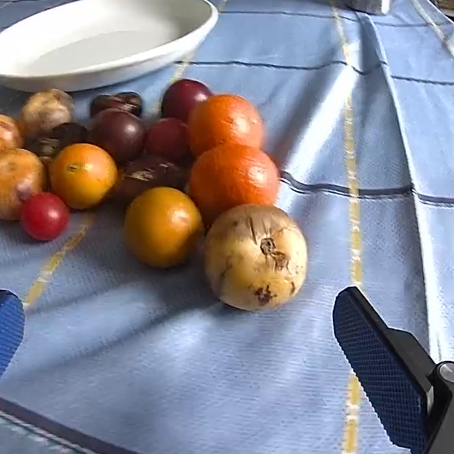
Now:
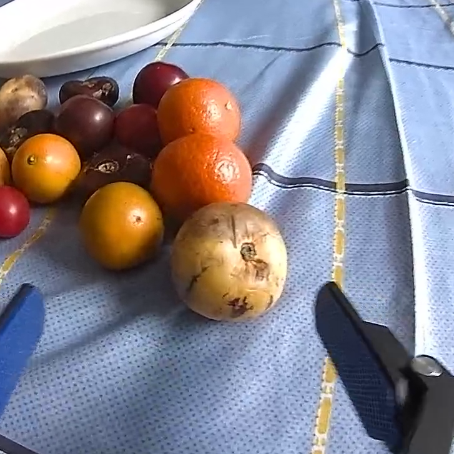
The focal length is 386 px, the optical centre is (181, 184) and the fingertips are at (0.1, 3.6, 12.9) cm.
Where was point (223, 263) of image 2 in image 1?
[244, 259]
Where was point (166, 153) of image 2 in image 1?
[202, 161]
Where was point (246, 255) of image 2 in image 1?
[265, 249]
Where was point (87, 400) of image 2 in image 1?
[139, 385]
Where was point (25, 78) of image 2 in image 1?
[53, 92]
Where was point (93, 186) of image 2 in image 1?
[132, 192]
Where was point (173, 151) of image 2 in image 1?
[209, 159]
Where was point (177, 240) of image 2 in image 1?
[207, 240]
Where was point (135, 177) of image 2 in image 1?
[173, 184]
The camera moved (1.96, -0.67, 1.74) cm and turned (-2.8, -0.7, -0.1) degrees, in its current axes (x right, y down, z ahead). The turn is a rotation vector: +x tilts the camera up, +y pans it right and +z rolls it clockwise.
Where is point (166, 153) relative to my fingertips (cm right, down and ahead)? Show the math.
Same point in image 1: (202, 161)
Lens distortion: small
Corrected for the turn = (202, 161) rotated by (2.8, 0.7, 0.1) degrees = (207, 142)
Shift in x = 207 − 166 = 41 px
Pixels from centre = 207 − 181 = 26 px
Depth = (focal length × move right − pixels from centre × move ahead) ÷ shift = (386 × 1.96 − 26 × 1.74) ÷ 41 = (756.56 − 45.24) ÷ 41 = 711.32 ÷ 41 = 17.3 cm
Right of the camera = (x − centre x) × depth ÷ focal length = (166 − 181) × 17.3 ÷ 386 = -0.7 cm
Down from the camera = (y − centre y) × depth ÷ focal length = (153 − 184) × 17.3 ÷ 386 = -1.4 cm
Offset = (right, down, depth) − fingertips = (-0.7, -1.4, 17.3) − (0.1, 3.6, 12.9) = (-0.8, -5.0, 4.4) cm
If I closed now, would that point be between the fingertips? no
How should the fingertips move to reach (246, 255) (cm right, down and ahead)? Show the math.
Same point in image 1: (265, 249)
Lens distortion: small
Corrected for the turn = (265, 249) rotated by (2.8, 0.7, 0.1) degrees = (269, 230)
Shift in y = 230 − 255 = -25 px
Pixels from centre = 230 − 184 = 46 px
Depth = (focal length × move down − pixels from centre × move ahead) ÷ shift = (386 × (-0.67) − 46 × 1.74) ÷ (-25) = (-258.62 − 80.04) ÷ (-25) = -338.66 ÷ (-25) = 13.5 cm
Right of the camera = (x − centre x) × depth ÷ focal length = (246 − 181) × 13.5 ÷ 386 = 2.3 cm
Down from the camera = (y − centre y) × depth ÷ focal length = (255 − 184) × 13.5 ÷ 386 = 2.5 cm
Offset = (right, down, depth) − fingertips = (2.3, 2.5, 13.5) − (0.1, 3.6, 12.9) = (2.2, -1.1, 0.6) cm
If I closed now, would that point be between the fingertips? maybe
